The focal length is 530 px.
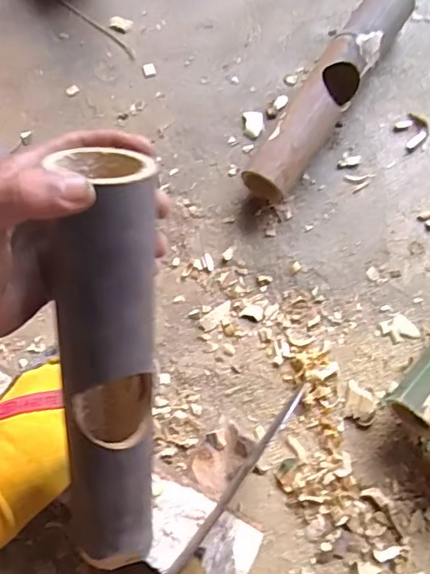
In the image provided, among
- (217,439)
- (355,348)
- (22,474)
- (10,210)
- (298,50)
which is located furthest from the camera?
(298,50)

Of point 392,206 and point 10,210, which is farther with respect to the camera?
point 392,206

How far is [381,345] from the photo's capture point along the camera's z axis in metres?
0.524

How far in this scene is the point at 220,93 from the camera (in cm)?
59.3

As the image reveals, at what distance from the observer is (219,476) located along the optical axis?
0.465m

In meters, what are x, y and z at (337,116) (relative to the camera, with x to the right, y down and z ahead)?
(0.127, -0.177, 0.553)

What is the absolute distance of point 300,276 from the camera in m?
0.547

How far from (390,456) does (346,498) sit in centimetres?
5.7

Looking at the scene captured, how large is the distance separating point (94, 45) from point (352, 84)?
0.291m

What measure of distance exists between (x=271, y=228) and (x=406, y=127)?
18.5cm

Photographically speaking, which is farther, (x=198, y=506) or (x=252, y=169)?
(x=252, y=169)

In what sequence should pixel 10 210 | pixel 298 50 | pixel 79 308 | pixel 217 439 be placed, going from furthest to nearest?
pixel 298 50
pixel 217 439
pixel 79 308
pixel 10 210

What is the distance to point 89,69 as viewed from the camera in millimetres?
601

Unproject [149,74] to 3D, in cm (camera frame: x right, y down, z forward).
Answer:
(-7.3, -23.7, 60.1)

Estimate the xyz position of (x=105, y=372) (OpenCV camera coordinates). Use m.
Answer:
(-0.060, 0.047, 0.293)

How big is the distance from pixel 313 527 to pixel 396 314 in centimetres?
21.9

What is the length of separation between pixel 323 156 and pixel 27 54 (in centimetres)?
35.0

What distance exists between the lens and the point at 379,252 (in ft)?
1.796

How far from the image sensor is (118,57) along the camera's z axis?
0.603 metres

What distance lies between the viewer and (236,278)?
1.796 ft

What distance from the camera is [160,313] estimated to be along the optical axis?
1.768 ft

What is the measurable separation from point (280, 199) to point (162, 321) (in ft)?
0.563

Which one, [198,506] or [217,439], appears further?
[217,439]
